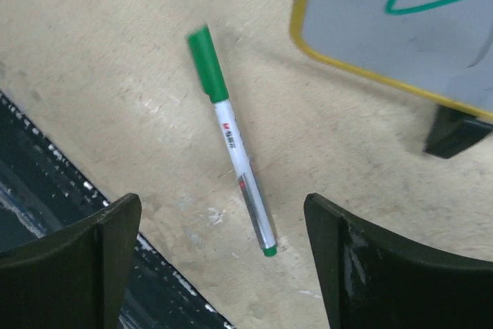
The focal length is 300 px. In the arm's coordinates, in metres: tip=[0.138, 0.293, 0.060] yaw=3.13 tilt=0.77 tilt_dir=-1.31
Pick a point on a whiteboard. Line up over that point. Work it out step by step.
Whiteboard: pixel (425, 45)
Spot straight below the gripper: (242, 202)
Gap right in the picture ≈ 0.082 m
Gap up in the picture ≈ 0.075 m
Picture right, in the arm's axes = (cos(yaw), sin(yaw)) = (cos(3.13), sin(3.13)) = (-1.000, 0.012)
Picture up, in the arm's axes = (-sin(yaw), cos(yaw)) = (-0.012, -1.000)
Move = gap right × picture right + gap up × picture up = 0.082 × (-1.000, 0.012) + 0.075 × (-0.012, -1.000) = (-0.083, -0.074) m
New position = tip + move = (0.138, 0.293) + (-0.083, -0.074) = (0.055, 0.219) m
Distance to move = √((-0.083)² + (-0.074)²) = 0.111 m
Already lined up (within 0.02 m)? 0.111 ≥ 0.02, so no
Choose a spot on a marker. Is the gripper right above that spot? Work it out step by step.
Marker: pixel (199, 39)
Spot straight below the gripper: (242, 202)
Gap right in the picture ≈ -0.019 m
Gap up in the picture ≈ 0.096 m
Picture right, in the arm's axes = (cos(yaw), sin(yaw)) = (cos(3.13), sin(3.13)) = (-1.000, 0.012)
Picture up, in the arm's axes = (-sin(yaw), cos(yaw)) = (-0.012, -1.000)
Move = gap right × picture right + gap up × picture up = -0.019 × (-1.000, 0.012) + 0.096 × (-0.012, -1.000) = (0.018, -0.096) m
New position = tip + move = (0.138, 0.293) + (0.018, -0.096) = (0.156, 0.197) m
Distance to move = √(0.018² + (-0.096)²) = 0.098 m
Lined up (within 0.02 m)? 0.098 ≥ 0.02, so no
